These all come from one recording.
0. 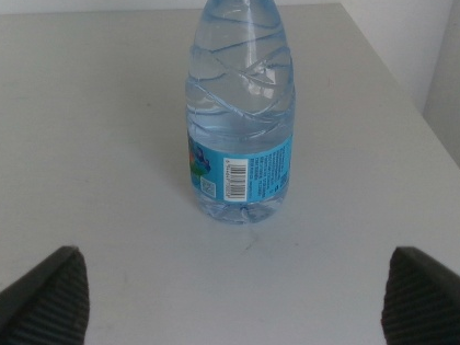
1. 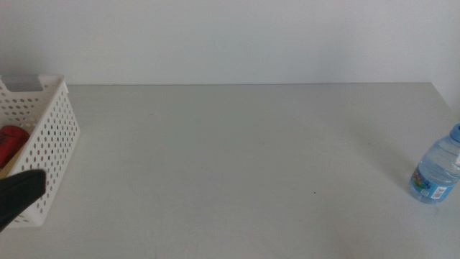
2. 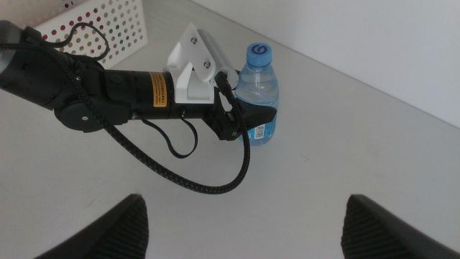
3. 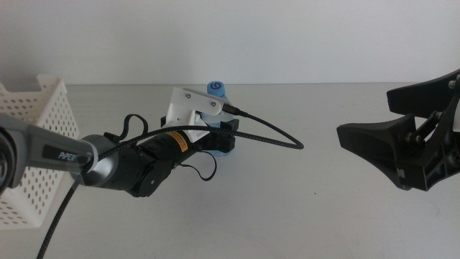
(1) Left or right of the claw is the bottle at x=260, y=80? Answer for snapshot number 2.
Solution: right
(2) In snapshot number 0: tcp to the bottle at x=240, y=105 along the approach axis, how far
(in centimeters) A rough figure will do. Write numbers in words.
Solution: sixteen centimetres
